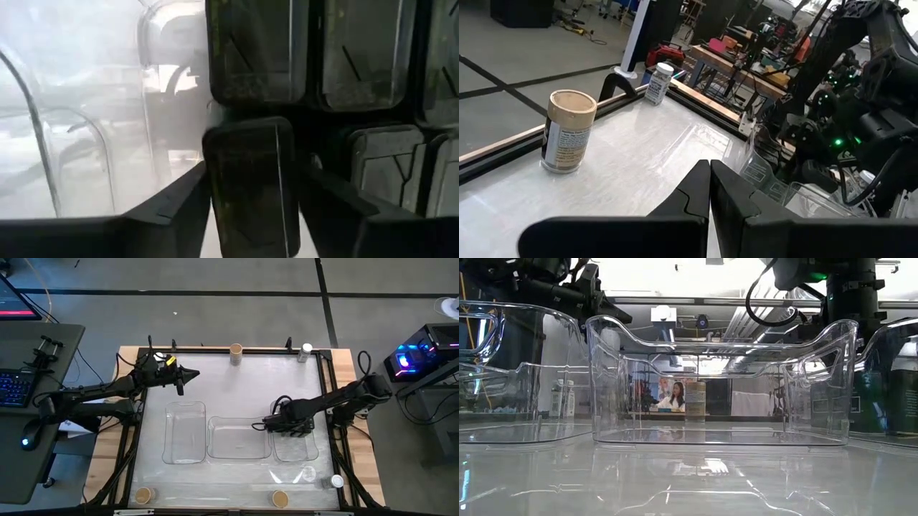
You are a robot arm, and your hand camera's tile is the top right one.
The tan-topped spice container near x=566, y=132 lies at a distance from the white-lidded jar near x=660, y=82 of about 34.9cm.
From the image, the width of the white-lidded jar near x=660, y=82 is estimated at 5.0cm.
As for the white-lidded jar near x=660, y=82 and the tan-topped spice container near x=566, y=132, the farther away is the white-lidded jar.
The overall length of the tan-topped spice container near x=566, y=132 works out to 12.2cm.
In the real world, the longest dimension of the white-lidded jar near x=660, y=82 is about 11.2cm.
